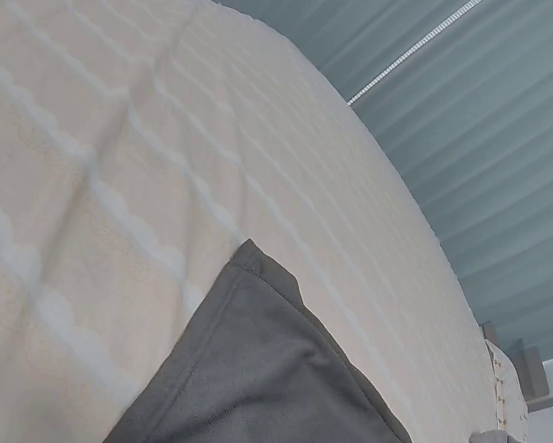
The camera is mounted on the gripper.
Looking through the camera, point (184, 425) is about 129 mm away.
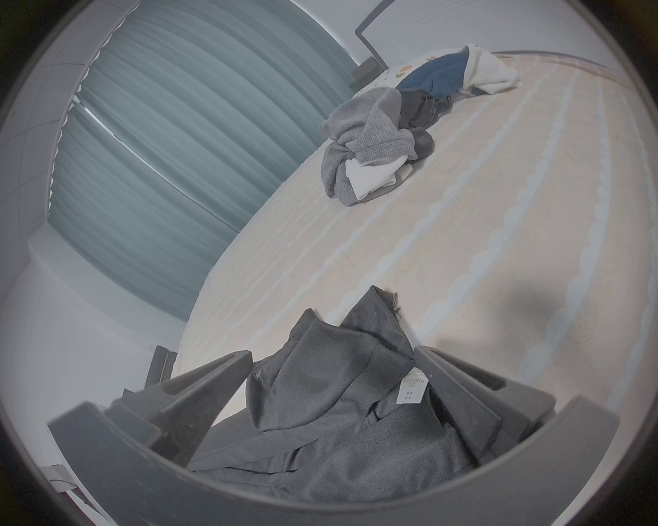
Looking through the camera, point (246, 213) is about 1434 mm away.
